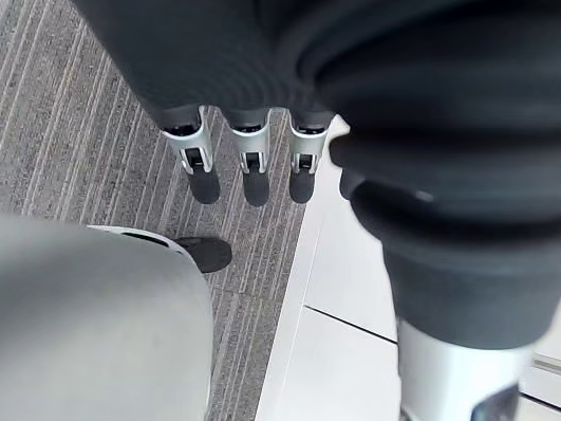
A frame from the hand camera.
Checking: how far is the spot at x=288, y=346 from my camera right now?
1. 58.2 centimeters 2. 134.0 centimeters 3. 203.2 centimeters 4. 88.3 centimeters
1

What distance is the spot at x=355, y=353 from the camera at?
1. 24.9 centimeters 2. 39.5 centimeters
2

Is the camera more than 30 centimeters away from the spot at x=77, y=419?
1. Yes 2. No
2

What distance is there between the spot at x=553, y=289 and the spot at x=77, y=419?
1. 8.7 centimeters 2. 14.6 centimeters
2

